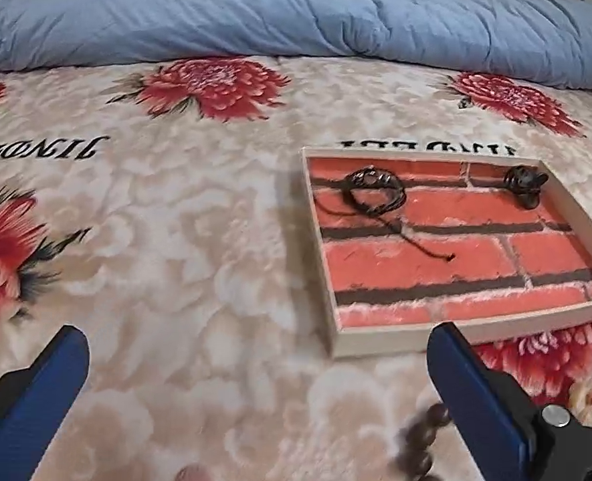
Report the point-to-point distance between point column 418, row 374 and point column 377, row 163.
(a) 66.5 centimeters
(b) 41.0 centimeters
(c) 25.2 centimeters
c
What depth does the camera see the blanket at column 189, row 256 at?
(a) 35.5 centimeters
(b) 53.9 centimeters
a
What distance is point column 523, row 291 from the camera at?
(a) 66.3 centimeters
(b) 34.9 centimeters
b
the depth at point column 173, row 418?
(a) 13.7 centimeters
(b) 24.6 centimeters
b
Of point column 462, row 302 and point column 418, row 374, which sits deeper in the scene?
(a) point column 418, row 374
(b) point column 462, row 302
b
Estimate the distance between the camera and point column 314, row 82.
(a) 127.9 centimeters
(b) 66.8 centimeters
b
Distance of point column 472, row 66 from the lens?
(a) 294.3 centimeters
(b) 77.6 centimeters
(c) 573.0 centimeters
(d) 151.2 centimeters
b
Could you estimate how far point column 377, row 163 is from the camera?
(a) 88.6 centimeters
(b) 45.9 centimeters
b
